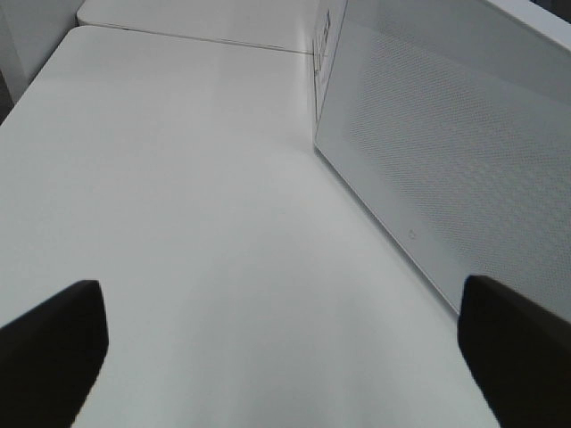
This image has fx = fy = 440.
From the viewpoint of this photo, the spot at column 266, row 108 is 581 millimeters away.
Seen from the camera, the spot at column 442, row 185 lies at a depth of 357 millimeters.
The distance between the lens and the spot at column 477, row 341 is 112 millimeters.
